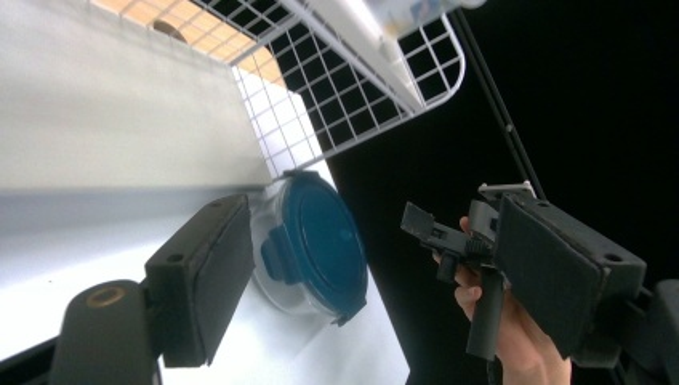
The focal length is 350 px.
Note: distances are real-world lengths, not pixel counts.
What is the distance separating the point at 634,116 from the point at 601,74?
0.150 meters

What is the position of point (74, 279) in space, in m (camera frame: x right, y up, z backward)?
(-0.152, -0.050, -0.197)

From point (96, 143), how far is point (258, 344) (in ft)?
0.663

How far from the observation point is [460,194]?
3.778ft

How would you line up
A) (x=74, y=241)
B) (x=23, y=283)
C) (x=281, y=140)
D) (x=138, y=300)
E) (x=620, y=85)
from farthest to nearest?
(x=620, y=85) > (x=281, y=140) > (x=74, y=241) > (x=23, y=283) > (x=138, y=300)

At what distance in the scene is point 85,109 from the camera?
0.229m

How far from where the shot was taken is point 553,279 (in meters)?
0.077

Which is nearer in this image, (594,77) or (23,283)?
(23,283)

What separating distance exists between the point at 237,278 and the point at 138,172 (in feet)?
0.655

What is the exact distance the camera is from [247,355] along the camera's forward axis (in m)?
0.287

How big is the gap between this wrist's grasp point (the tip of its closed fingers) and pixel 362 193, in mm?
1156

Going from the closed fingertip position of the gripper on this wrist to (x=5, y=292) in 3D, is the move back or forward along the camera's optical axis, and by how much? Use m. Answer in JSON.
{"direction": "forward", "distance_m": 0.056}

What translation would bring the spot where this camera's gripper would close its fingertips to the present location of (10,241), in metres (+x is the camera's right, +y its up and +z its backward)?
(-0.180, -0.018, -0.065)

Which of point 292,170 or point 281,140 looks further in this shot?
point 281,140

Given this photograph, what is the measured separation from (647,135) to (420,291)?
31.71 inches

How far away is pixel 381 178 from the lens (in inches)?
48.86

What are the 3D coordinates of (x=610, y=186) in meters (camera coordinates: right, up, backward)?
(0.791, 0.017, -1.006)

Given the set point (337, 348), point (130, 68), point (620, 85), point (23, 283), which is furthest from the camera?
point (620, 85)

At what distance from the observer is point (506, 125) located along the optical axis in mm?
1093

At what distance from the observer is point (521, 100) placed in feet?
3.551

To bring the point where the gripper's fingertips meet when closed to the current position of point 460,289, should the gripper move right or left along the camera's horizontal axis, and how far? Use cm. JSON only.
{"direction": "right", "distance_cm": 10.7}

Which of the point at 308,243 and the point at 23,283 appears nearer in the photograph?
the point at 23,283

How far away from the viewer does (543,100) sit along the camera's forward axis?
3.474ft

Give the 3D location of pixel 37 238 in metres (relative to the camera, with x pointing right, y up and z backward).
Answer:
(-0.166, -0.025, -0.189)

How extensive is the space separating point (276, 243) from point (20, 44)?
8.21 inches

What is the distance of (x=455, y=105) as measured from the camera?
114.5 centimetres
